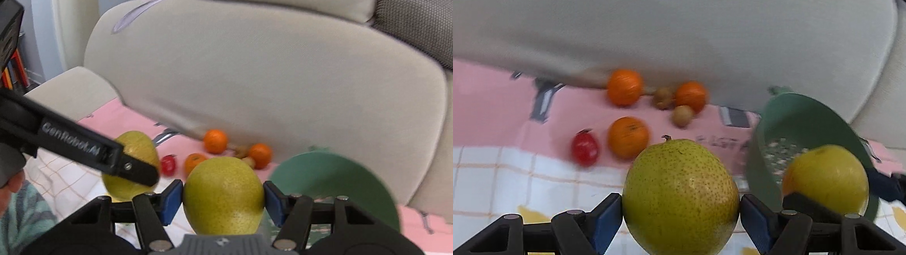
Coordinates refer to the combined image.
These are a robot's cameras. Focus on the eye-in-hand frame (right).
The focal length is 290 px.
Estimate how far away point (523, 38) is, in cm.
30.0
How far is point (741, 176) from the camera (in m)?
0.334
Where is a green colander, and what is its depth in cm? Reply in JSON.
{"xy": [803, 135], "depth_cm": 38.6}
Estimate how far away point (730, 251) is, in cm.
27.4
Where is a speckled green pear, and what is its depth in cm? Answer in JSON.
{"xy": [680, 201], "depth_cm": 11.5}
